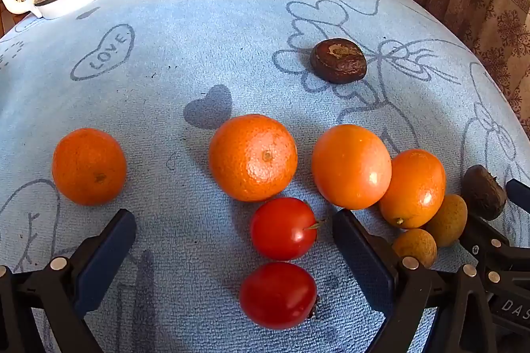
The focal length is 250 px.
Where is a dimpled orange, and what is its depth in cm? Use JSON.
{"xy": [253, 158], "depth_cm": 9.4}
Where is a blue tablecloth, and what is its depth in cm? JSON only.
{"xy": [195, 50], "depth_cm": 18.4}
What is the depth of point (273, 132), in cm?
9.8
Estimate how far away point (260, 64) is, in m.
0.17
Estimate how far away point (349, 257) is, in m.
0.08
